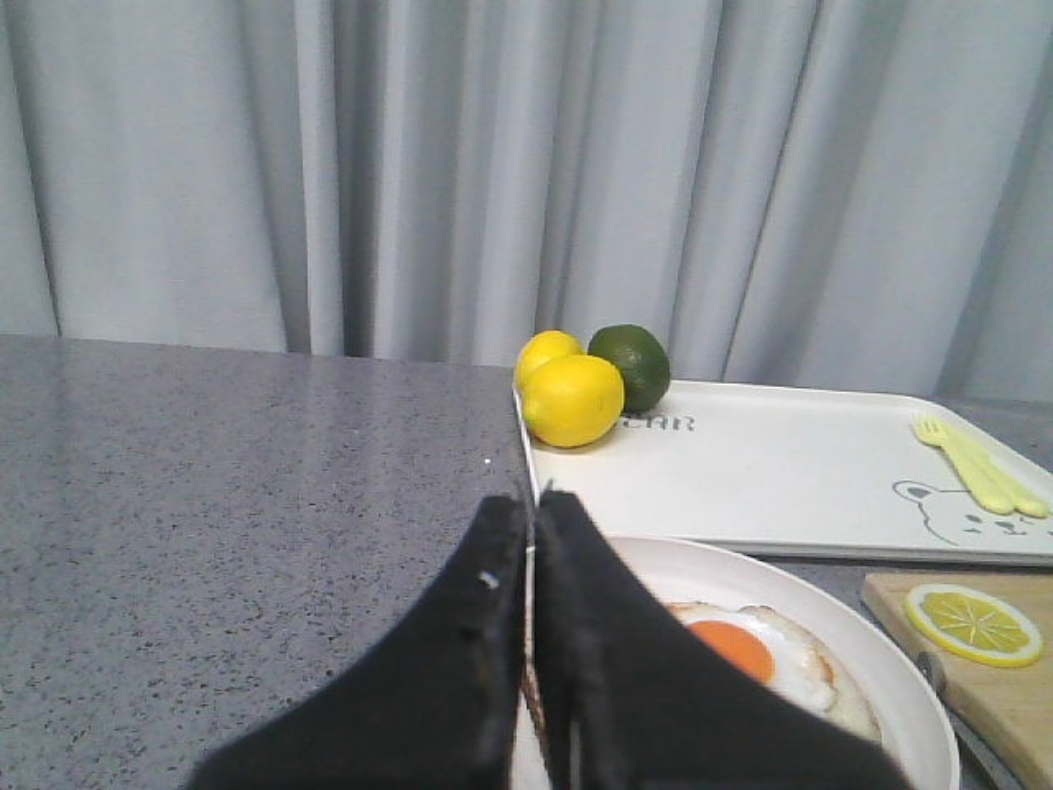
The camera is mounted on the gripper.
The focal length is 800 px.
Input: If you read the photo like a line of English text, does the cutting board at pixel (1007, 703) come before or after the middle?
Output: after
Input: Tapping the cutting board at pixel (1007, 703) on its left edge sends it which way, away from the centre or toward the centre of the image?
Output: away from the centre
